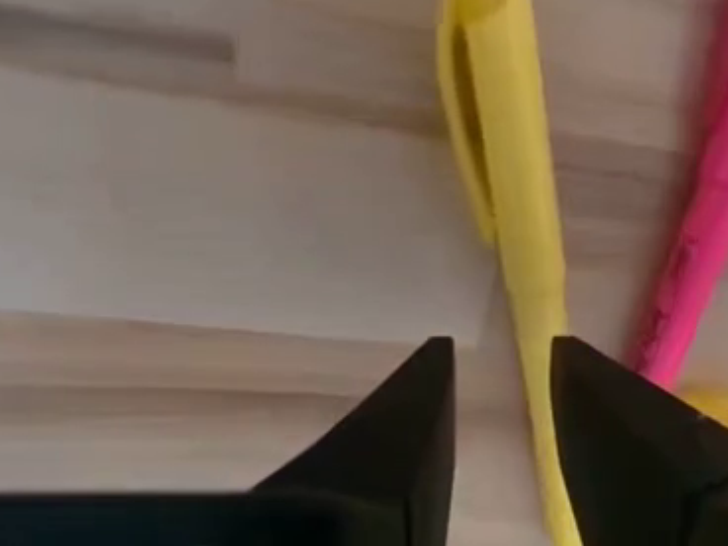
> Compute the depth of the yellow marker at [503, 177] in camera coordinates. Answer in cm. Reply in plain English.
The yellow marker at [503, 177] has a depth from the camera of 10.9 cm.
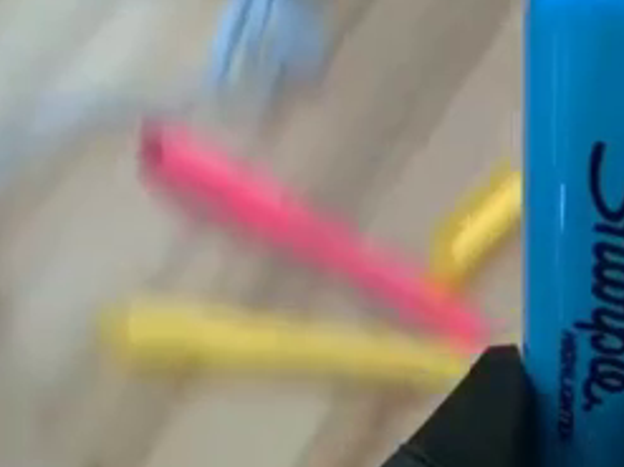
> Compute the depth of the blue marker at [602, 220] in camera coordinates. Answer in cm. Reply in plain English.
The blue marker at [602, 220] has a depth from the camera of 8.0 cm.
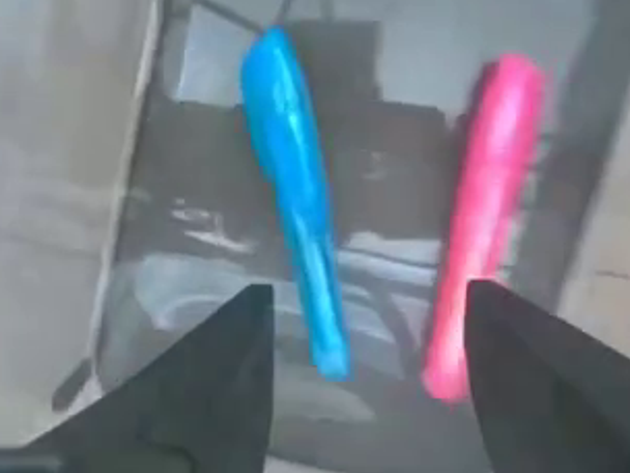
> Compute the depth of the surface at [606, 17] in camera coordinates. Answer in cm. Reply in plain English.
The surface at [606, 17] has a depth from the camera of 16.5 cm.
